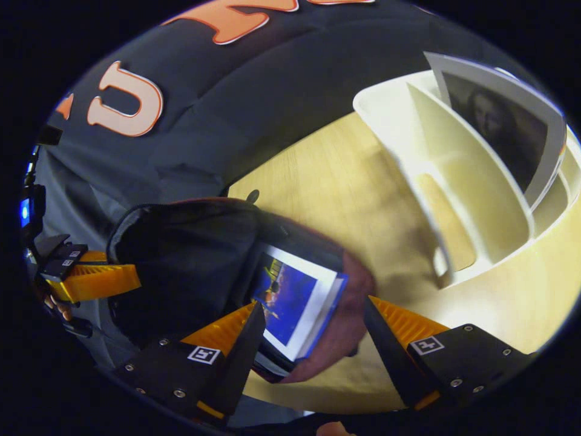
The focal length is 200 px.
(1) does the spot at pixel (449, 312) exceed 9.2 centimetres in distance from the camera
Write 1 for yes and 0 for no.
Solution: 1
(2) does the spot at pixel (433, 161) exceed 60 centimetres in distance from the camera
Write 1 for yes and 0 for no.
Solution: 0
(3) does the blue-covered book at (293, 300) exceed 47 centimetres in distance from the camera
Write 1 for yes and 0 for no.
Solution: 0
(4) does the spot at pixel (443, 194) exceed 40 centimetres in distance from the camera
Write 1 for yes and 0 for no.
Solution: 0
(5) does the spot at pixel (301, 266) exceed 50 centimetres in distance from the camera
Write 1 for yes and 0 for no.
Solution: 0
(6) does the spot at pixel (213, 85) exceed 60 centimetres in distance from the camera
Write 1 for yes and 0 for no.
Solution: 0
